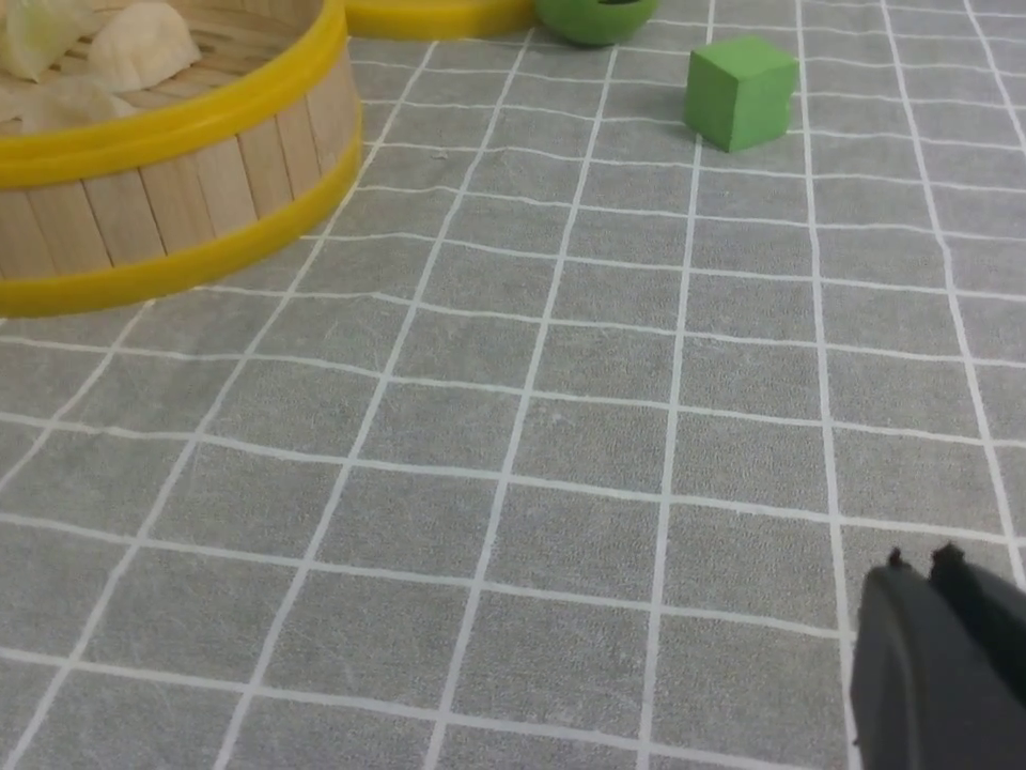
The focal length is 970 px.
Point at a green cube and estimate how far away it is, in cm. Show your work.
Position in the image: (745, 73)
Edge pixels: (687, 88), (789, 99)
Span in pixels = √((789 - 687)² + (99 - 88)²) = 103 px
Real span ≈ 4.5 cm
Distance from the camera = focal length × real span / span in pixels = 970 × 4.5 / 103 = 42.4 cm
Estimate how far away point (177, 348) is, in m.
0.337
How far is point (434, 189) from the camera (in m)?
0.413
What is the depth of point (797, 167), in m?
0.427
